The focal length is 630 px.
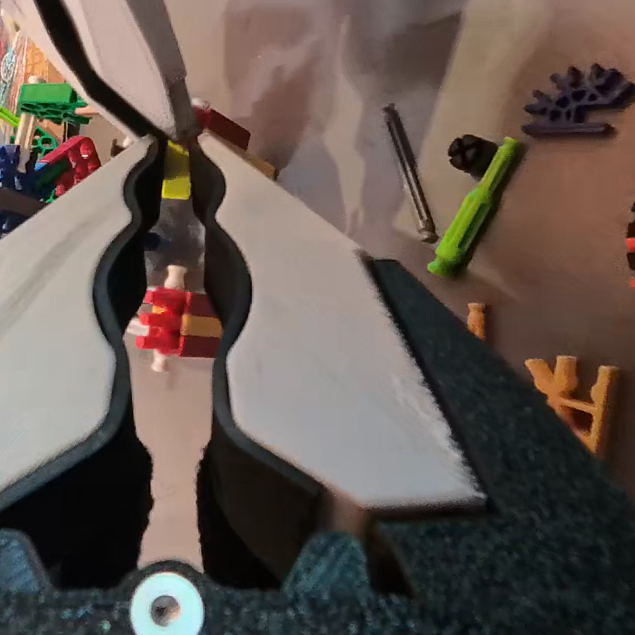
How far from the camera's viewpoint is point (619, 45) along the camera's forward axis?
0.147 m

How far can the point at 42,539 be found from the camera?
0.068m

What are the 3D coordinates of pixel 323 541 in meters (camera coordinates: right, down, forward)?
(-0.001, 0.020, 0.066)

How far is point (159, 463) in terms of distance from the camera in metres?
0.245

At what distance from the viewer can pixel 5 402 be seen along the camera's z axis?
7.0 cm

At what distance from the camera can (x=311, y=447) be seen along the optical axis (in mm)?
73

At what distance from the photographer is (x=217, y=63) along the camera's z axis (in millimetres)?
231

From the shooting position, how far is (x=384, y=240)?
0.602 ft

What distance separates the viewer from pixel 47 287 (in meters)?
0.085

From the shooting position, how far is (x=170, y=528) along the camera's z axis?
0.239 metres
